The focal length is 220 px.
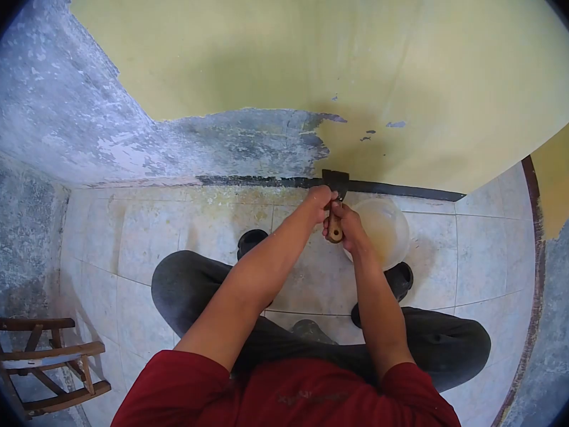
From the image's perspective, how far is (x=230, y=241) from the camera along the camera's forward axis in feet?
2.616

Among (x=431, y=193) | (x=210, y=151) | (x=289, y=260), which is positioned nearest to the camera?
(x=289, y=260)

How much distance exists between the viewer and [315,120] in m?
0.429

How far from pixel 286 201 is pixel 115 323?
1061 millimetres

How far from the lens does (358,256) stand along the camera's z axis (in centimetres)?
43.8

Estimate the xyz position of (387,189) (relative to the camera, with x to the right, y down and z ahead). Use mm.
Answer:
(372, -86, 722)

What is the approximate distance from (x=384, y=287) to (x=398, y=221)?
0.838ft

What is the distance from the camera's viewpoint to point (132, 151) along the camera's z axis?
570mm

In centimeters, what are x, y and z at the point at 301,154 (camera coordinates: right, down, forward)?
(4.6, -16.0, 57.7)

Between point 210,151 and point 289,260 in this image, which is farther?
point 210,151

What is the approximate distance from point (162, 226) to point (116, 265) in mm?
366

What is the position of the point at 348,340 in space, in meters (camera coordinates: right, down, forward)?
(0.236, 0.466, 0.679)

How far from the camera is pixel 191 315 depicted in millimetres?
282

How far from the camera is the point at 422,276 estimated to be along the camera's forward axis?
684 mm

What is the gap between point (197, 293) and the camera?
0.291m

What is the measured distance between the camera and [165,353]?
18.9cm

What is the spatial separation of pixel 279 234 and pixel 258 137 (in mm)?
262

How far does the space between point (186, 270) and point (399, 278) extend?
65.2cm

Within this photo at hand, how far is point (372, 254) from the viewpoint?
41.8 centimetres

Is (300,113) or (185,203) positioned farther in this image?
(185,203)

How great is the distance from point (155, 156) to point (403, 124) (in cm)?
71.7

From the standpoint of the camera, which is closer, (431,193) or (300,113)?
(300,113)

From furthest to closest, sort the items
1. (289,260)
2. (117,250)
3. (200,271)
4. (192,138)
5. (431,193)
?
(117,250)
(431,193)
(192,138)
(289,260)
(200,271)
